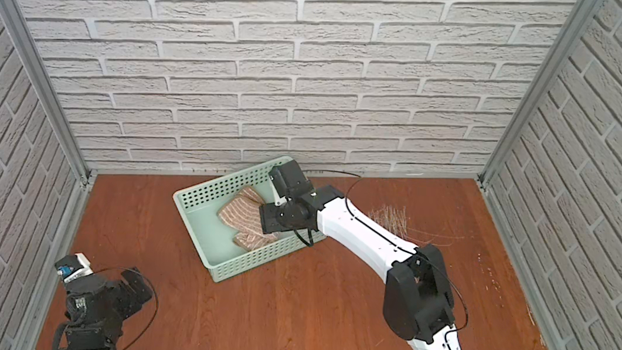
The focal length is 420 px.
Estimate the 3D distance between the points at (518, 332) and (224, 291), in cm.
66.1
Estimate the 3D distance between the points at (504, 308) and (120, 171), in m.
1.079
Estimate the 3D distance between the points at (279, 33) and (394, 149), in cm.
48.0
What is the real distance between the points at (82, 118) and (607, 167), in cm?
120.2
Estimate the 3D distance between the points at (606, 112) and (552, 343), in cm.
51.3
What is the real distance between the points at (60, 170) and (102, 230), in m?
0.217
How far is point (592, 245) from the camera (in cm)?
86.8
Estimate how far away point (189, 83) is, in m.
1.046
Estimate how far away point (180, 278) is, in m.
1.023
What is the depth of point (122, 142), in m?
1.188
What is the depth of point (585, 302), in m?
0.891
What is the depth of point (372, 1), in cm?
89.1
